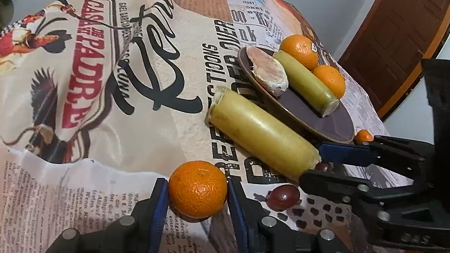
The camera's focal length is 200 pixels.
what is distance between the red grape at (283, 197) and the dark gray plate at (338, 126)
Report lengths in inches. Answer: 6.5
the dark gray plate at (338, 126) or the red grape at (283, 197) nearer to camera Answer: red grape
